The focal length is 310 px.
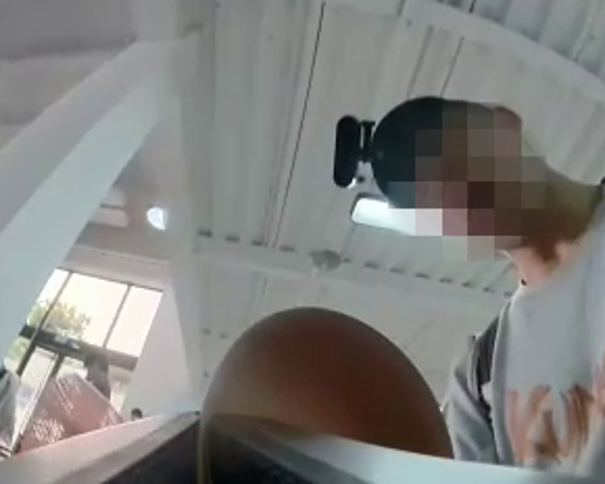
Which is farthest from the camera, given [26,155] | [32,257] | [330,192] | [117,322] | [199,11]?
[117,322]

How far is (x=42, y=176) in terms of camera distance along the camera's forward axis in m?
0.53

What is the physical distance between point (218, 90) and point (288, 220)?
1141 millimetres

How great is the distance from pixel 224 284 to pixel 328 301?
110.6 centimetres

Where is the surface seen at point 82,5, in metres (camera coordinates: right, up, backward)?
(-1.927, 2.397, -2.182)

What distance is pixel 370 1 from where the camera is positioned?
50.80 inches

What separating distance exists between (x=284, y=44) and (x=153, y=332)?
4730 millimetres

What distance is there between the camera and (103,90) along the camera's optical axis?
845 millimetres

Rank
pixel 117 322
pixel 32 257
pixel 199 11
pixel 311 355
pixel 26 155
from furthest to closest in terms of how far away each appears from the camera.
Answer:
pixel 117 322 → pixel 199 11 → pixel 26 155 → pixel 32 257 → pixel 311 355

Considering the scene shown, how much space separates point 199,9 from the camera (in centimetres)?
139.5

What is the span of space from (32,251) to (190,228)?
1.82 meters

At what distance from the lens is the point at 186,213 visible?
7.131ft

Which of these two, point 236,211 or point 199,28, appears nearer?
point 199,28

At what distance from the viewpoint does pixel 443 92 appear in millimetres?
1752

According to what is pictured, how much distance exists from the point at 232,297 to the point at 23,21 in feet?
12.70

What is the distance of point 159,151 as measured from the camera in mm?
1762

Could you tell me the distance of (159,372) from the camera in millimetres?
4515

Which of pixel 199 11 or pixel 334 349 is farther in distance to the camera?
pixel 199 11

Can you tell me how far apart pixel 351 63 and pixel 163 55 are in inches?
39.26

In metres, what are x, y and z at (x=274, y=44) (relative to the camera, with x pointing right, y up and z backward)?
(-0.100, 1.062, -1.585)

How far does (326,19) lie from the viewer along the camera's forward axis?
149.1 cm

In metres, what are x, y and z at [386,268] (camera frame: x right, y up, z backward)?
(0.768, -0.229, -2.952)

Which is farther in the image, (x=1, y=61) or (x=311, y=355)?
(x=1, y=61)
